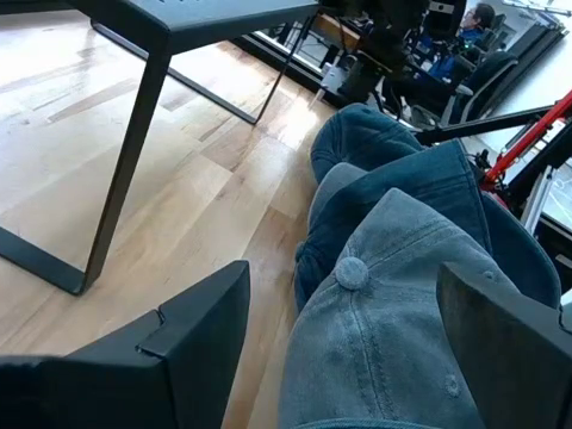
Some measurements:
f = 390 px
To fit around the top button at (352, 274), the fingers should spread 1.4 cm.
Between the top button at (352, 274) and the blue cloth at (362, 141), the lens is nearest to the top button.
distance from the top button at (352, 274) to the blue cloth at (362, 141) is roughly 27.9 cm
